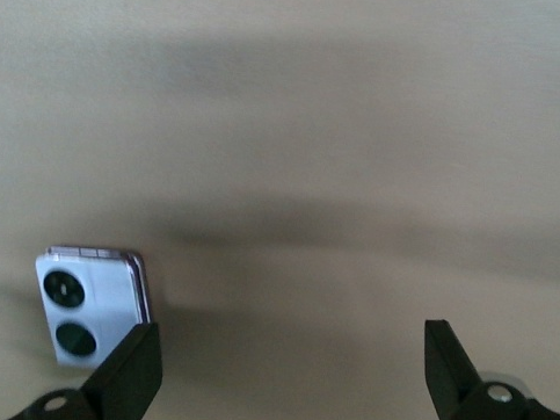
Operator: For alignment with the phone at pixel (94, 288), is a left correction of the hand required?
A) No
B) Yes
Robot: B
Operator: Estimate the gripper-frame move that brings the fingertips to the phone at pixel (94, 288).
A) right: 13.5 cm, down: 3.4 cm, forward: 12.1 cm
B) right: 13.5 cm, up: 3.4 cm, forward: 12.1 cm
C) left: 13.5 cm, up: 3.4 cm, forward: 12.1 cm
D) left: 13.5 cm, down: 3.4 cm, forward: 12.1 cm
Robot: D
